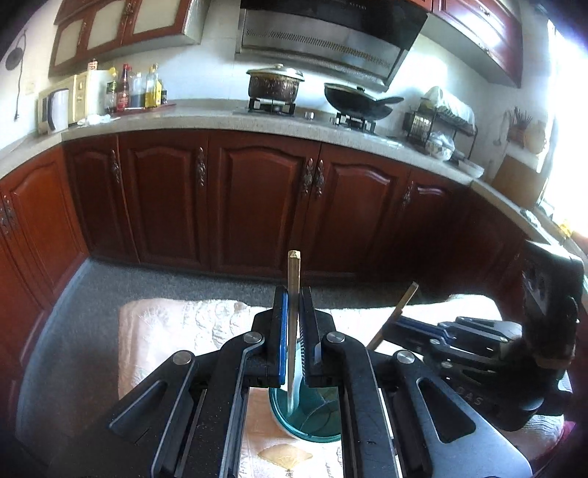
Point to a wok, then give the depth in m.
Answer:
(360, 100), 0.825 m

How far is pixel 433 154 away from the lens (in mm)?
1027

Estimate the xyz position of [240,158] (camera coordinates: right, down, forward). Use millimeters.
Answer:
(-177, -299, 767)

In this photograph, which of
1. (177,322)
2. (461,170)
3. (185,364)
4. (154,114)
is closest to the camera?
(185,364)

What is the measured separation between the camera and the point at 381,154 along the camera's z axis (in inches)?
31.02

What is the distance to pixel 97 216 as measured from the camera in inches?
31.89

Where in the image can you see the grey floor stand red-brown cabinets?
[257, 198]

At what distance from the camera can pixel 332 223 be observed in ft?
3.222

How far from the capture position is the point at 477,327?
0.442 ft

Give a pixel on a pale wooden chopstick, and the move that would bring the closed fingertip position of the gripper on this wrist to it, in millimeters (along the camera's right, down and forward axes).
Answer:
[294, 279], offset (2, -17, -23)

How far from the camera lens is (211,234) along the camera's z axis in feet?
3.080

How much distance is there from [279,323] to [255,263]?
0.990 metres

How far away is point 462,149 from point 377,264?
118.0cm

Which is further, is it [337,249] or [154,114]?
[337,249]

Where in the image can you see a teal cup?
(312, 422)

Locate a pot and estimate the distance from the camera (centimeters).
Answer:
(273,85), 77.3 centimeters

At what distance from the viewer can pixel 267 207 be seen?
0.899 metres

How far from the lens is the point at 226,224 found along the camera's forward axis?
924mm

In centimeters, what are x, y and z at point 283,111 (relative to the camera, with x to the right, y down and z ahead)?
(-2.7, -62.4, 96.8)

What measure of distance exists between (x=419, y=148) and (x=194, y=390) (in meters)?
1.317

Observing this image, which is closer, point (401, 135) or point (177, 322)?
point (177, 322)

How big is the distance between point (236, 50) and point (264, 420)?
148.6cm
